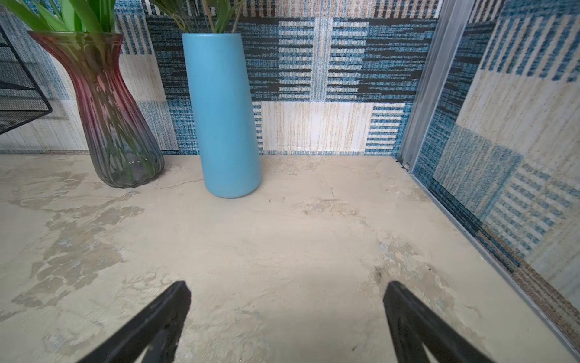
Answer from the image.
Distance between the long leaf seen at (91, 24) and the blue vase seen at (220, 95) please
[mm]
188 millimetres.
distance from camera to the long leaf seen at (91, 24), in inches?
10.5 inches.
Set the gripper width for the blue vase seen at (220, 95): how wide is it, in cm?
8.5 centimetres.
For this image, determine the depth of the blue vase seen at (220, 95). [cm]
27.3 centimetres.
